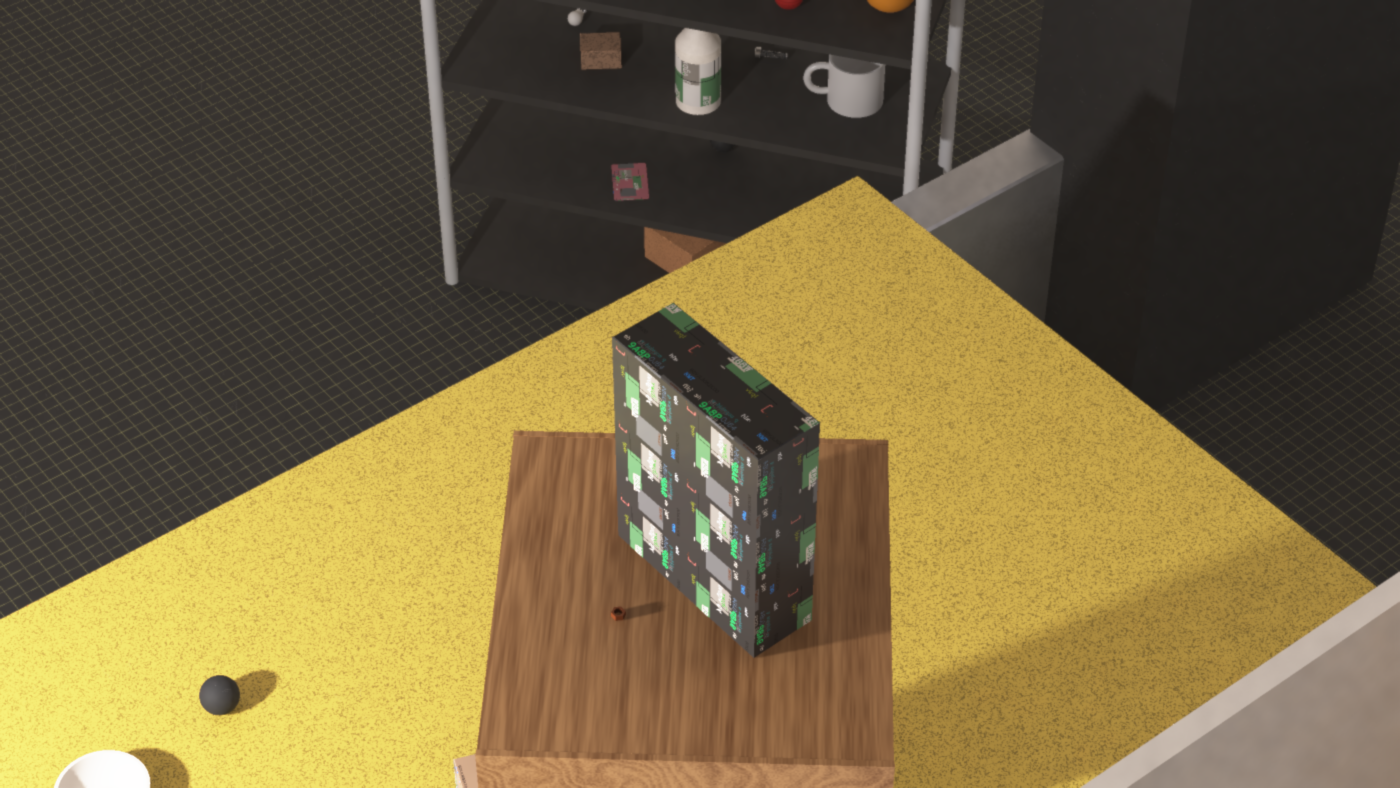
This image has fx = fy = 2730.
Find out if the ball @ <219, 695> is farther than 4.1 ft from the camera yes
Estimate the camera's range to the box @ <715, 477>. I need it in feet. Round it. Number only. 6
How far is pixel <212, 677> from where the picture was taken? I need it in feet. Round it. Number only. 9
